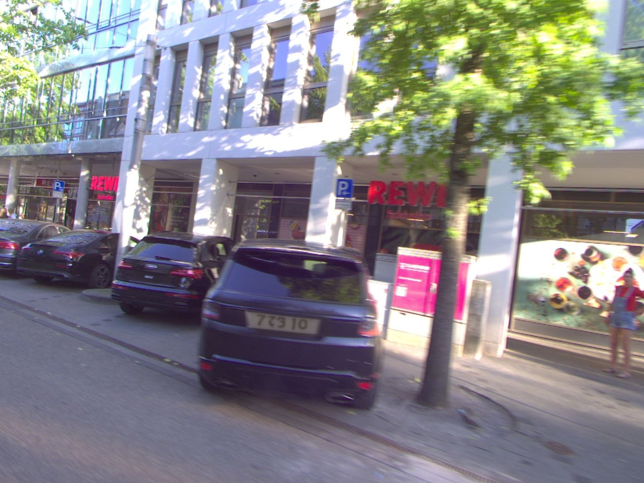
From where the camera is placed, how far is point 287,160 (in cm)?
1071

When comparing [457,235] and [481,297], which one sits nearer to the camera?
[457,235]

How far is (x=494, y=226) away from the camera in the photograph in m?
7.89

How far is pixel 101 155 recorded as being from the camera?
48.9 ft

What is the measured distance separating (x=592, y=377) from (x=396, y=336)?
3.35 m

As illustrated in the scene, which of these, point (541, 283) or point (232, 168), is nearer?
point (541, 283)

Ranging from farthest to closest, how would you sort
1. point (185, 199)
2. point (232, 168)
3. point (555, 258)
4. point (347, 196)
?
1. point (185, 199)
2. point (232, 168)
3. point (555, 258)
4. point (347, 196)

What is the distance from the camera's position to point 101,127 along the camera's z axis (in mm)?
14842

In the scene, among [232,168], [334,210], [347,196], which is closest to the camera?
[347,196]

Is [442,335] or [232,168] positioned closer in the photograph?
[442,335]

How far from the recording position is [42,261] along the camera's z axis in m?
8.76

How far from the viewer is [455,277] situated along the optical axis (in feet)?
15.9

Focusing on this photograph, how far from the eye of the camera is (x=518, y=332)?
10.7m

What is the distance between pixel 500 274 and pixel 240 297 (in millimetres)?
5913

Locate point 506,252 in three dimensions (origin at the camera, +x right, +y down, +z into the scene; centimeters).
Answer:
(350, 22, 775)

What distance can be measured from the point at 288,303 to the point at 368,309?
74cm

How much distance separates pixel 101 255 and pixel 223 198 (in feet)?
12.5

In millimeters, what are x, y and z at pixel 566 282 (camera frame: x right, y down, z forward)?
(6187, 1010, 10407)

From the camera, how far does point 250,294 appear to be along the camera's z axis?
3.61m

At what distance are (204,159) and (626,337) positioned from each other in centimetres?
1076

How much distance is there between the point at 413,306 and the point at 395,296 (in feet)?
1.25

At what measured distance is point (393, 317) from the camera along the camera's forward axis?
7.95m

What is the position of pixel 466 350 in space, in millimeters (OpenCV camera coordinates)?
(2636, 1917, 7355)
